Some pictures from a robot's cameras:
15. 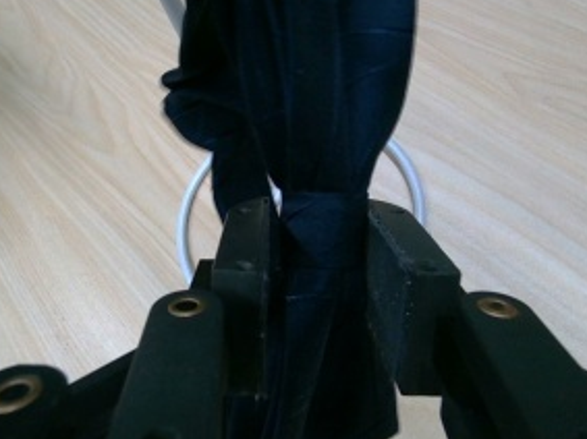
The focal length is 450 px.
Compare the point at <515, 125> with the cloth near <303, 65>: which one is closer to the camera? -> The cloth near <303, 65>.
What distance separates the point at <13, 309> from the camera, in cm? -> 26.0 cm.
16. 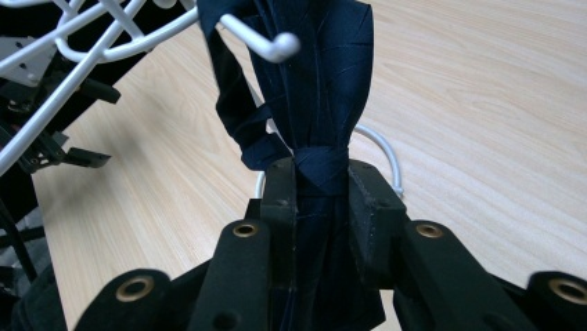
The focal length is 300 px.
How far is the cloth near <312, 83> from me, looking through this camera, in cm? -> 8.9 cm.
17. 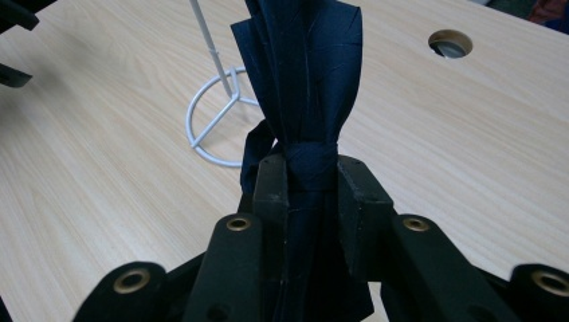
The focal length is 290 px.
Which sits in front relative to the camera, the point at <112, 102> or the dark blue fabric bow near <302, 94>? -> The dark blue fabric bow near <302, 94>.
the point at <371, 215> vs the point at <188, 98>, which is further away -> The point at <188, 98>.
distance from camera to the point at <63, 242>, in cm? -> 28.4 cm.
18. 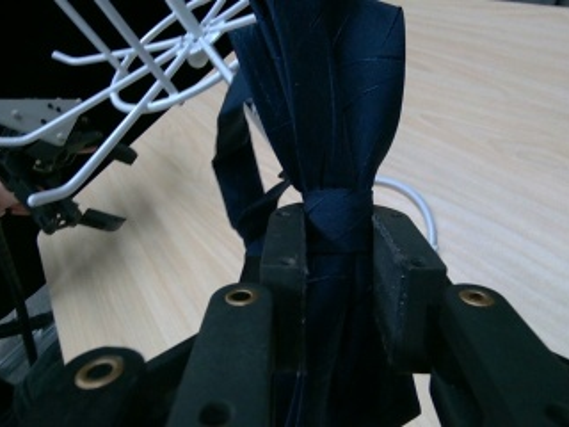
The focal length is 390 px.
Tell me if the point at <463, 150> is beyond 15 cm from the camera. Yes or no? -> Yes.
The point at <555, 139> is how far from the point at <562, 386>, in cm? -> 30.2 cm.
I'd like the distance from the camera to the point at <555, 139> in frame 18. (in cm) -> 28.6 cm.
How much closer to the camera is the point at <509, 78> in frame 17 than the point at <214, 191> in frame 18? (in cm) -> 13.5 cm.
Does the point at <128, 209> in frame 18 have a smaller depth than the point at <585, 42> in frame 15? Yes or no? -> No.
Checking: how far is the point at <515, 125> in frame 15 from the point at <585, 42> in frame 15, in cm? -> 6.7 cm.
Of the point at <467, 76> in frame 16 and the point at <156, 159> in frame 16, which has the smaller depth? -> The point at <467, 76> in frame 16.
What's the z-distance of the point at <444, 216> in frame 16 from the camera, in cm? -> 22.8 cm.
